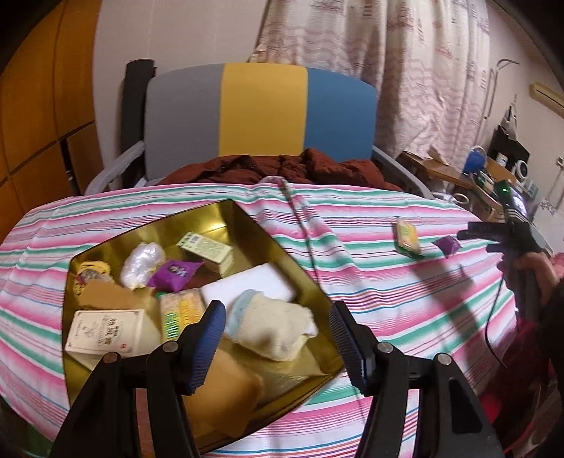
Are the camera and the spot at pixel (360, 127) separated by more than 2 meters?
no
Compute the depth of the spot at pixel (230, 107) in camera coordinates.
0.782 meters
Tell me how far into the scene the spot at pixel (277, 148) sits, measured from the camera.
0.898 meters
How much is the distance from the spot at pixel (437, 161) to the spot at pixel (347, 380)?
1.444 meters
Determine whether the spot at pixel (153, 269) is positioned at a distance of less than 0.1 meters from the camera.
no
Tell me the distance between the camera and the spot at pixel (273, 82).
0.753 meters
